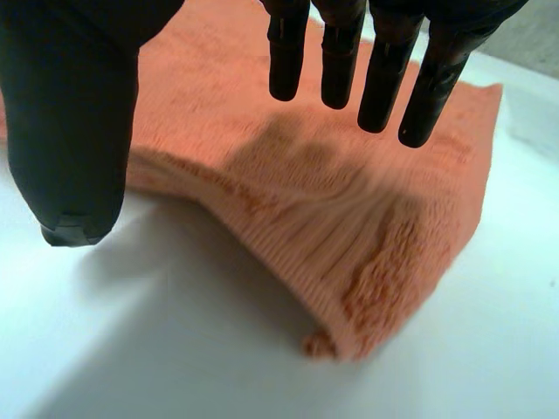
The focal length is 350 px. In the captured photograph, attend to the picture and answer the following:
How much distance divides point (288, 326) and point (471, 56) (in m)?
0.60

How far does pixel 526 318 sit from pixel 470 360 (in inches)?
1.68

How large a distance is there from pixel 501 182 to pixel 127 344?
9.67 inches

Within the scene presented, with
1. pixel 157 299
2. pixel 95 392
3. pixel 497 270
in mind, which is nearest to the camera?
pixel 95 392

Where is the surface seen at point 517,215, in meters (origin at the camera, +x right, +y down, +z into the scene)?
(0.146, 0.005, 0.207)

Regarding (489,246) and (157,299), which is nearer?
(157,299)

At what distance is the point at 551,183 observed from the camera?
0.25m

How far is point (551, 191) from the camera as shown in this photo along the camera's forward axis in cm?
24.0

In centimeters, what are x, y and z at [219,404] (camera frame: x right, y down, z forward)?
(-1.7, 5.8, 10.1)

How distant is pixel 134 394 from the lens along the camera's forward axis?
100 millimetres

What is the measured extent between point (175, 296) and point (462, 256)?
13.4 cm

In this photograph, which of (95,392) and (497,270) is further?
(497,270)

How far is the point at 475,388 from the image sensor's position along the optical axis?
11.7 cm

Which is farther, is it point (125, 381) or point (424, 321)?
point (424, 321)

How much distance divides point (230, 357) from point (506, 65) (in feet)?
2.19

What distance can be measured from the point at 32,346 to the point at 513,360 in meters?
0.17

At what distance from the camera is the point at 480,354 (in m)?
0.13

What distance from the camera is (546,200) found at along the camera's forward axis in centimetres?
22.9

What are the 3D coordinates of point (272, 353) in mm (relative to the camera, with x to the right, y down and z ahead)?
(-1, 48, 113)

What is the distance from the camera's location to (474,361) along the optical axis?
124mm

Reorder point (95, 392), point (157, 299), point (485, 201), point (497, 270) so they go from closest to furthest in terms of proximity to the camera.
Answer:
point (95, 392) → point (157, 299) → point (497, 270) → point (485, 201)

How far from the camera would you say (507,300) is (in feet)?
0.49

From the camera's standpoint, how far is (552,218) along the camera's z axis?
21.3cm
